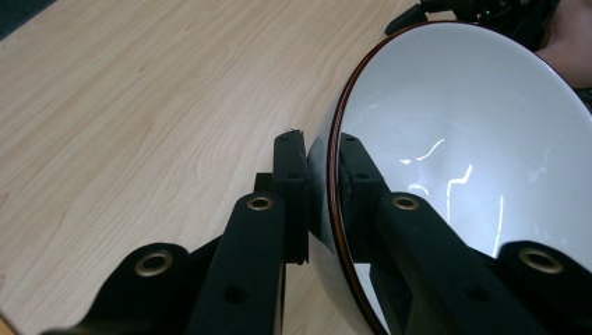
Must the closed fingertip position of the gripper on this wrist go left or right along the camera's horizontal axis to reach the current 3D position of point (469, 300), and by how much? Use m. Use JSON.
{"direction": "right", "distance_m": 0.024}

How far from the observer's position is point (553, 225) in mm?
155

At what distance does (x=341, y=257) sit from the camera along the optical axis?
0.081 m

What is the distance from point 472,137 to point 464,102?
0.070ft

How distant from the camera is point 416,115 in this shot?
0.168m

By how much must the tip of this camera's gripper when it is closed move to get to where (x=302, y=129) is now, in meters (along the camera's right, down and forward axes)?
(0.001, -0.033, 0.192)

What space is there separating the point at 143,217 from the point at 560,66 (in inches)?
14.90

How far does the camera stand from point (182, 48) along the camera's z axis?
0.352 m

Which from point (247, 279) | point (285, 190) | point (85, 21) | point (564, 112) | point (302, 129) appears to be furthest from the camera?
point (85, 21)

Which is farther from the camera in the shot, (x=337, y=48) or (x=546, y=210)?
(x=337, y=48)

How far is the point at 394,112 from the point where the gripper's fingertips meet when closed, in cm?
7.8

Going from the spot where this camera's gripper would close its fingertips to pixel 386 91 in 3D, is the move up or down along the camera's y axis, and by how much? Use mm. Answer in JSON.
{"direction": "up", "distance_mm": 34}

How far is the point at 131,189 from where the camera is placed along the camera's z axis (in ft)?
0.928

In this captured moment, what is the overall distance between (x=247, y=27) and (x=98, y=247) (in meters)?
0.280

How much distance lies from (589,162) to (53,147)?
420 mm

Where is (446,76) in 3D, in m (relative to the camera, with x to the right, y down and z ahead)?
(0.077, -0.047, 0.156)

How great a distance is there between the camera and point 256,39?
0.350m

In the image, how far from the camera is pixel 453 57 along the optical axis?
14.5 cm

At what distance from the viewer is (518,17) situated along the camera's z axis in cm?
23.2

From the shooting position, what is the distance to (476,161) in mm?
174

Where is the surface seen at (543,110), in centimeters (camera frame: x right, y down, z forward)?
(12.7, -2.9, 15.5)

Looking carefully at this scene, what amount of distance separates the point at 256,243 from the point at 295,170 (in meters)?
0.031

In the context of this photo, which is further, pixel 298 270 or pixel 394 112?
pixel 298 270

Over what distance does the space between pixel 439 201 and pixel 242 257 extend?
148 mm

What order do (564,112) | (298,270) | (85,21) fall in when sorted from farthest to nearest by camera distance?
1. (85,21)
2. (298,270)
3. (564,112)

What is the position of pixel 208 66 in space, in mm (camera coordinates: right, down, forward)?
(-98, -113, 338)

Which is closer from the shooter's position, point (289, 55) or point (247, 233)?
point (247, 233)
